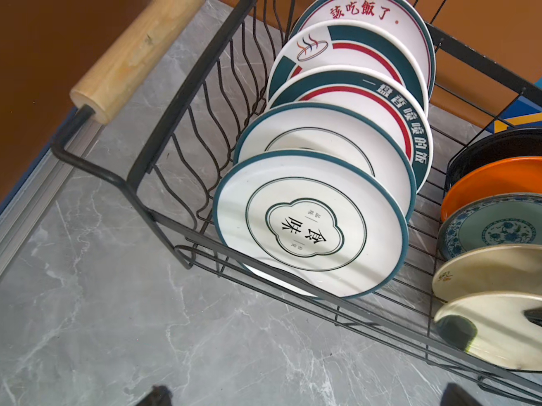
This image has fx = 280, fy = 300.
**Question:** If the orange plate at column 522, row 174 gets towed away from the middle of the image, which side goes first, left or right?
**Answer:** right

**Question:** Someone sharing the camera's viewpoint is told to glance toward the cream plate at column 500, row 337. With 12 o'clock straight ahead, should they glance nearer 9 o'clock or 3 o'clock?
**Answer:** 3 o'clock

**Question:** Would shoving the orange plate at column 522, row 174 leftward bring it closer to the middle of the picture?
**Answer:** yes

